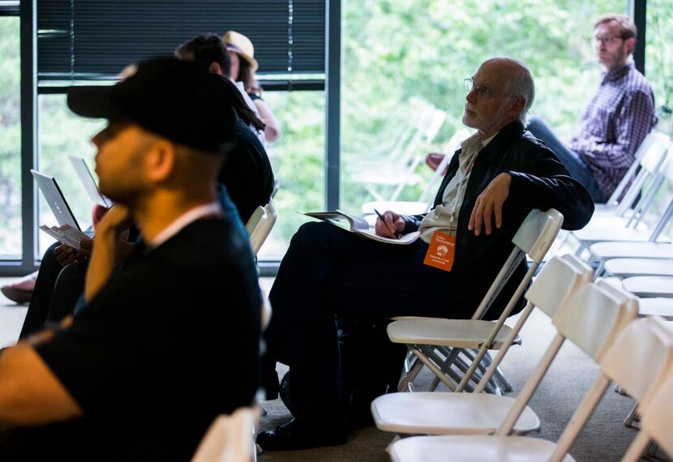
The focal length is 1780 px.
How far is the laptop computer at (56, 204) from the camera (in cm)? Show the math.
Opposite edges: (32, 169), (80, 230)
Actual size ≈ 30.2 cm
Size in the image = √((80 − 32)² + (230 − 169)²) = 78 px
Distance from the camera = focal length × actual size ÷ size in the image = 1780 × 30.2 ÷ 78 = 689.2 cm
